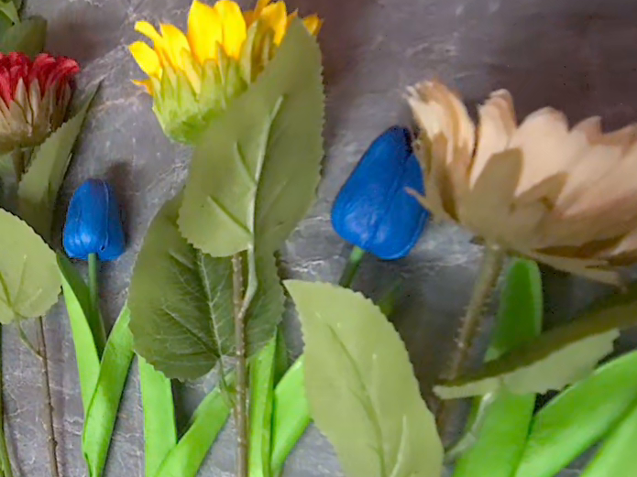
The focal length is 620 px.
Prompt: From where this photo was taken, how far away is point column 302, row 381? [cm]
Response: approx. 26.6cm

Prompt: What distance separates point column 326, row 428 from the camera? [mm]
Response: approx. 265mm

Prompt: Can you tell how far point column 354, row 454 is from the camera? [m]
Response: approx. 0.259m

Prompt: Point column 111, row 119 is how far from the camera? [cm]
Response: approx. 35.5cm

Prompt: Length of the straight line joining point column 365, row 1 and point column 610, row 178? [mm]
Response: approx. 152mm

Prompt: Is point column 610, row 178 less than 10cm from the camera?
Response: no

